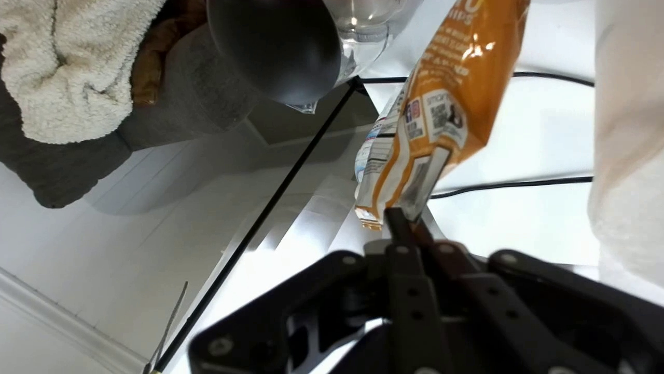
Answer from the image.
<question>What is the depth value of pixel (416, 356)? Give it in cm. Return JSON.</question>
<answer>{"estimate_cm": 7.3}</answer>
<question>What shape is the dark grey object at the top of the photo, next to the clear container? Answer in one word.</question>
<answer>Round</answer>
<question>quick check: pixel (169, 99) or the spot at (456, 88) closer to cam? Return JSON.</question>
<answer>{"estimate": "spot at (456, 88)"}</answer>
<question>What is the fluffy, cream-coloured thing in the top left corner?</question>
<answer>It looks like a towel or a piece of fleecy cloth.</answer>
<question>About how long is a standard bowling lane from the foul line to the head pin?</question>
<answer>About 18 metres (60 feet)</answer>
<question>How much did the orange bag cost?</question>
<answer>The photo doesn't show what it cost, so I can't tell.</answer>
